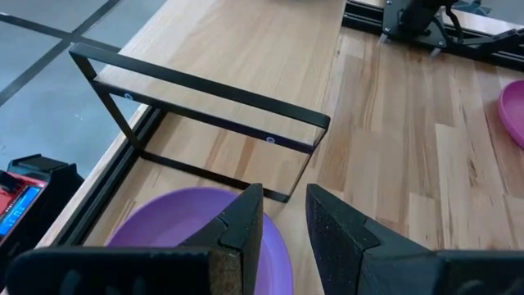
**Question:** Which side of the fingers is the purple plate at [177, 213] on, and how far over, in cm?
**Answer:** left 11

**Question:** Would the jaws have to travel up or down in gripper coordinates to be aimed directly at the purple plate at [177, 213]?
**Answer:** down

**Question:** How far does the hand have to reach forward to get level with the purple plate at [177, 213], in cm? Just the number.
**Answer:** 17

